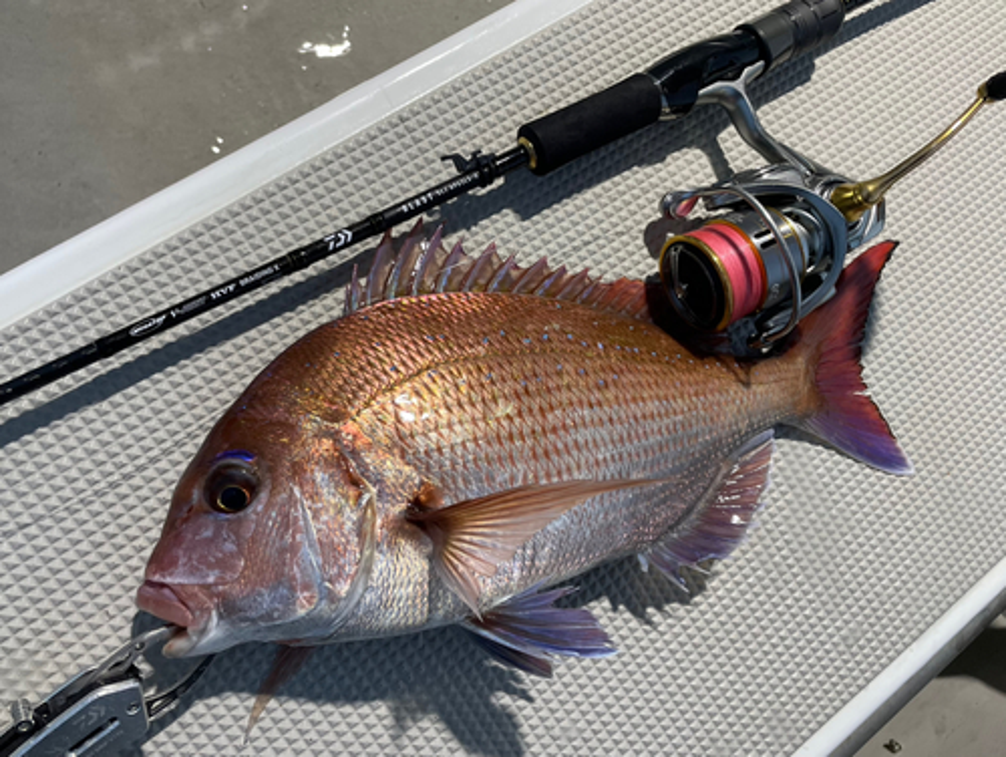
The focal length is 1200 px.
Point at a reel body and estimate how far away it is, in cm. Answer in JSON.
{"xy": [773, 228], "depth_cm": 50.9}
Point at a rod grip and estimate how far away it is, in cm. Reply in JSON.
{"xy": [590, 123], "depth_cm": 55.2}
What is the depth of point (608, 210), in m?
0.591
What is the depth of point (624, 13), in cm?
59.2
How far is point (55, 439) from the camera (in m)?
0.525
